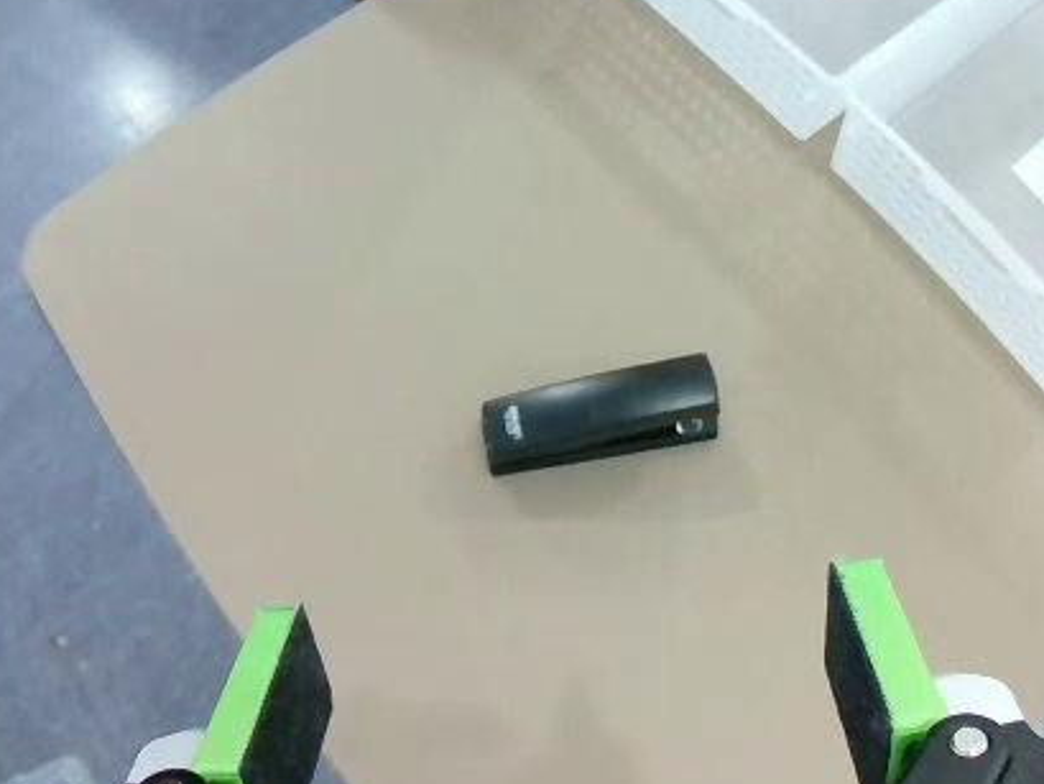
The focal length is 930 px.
What is the maximum extent of the black stapler at (x=641, y=407), in cm? Roughly is fine. -> 11cm.
